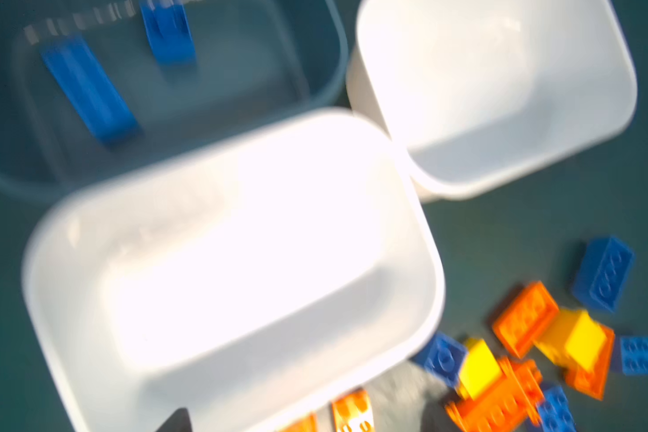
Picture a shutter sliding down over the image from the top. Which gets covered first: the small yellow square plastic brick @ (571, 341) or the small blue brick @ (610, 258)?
the small blue brick

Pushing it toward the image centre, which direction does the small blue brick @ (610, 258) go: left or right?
left

